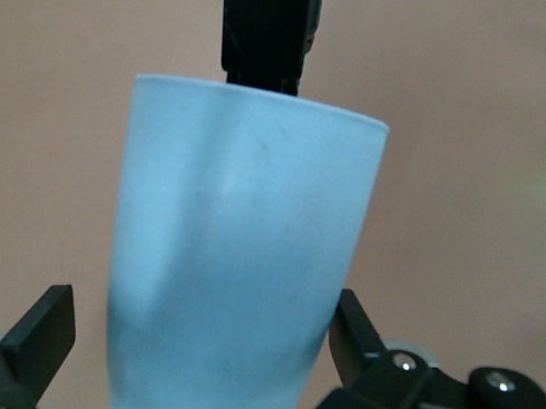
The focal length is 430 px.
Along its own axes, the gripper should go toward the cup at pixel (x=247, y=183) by 1.6 centimeters right and 5.8 centimeters up.
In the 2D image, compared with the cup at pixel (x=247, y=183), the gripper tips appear lower.
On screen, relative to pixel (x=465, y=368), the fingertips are higher.
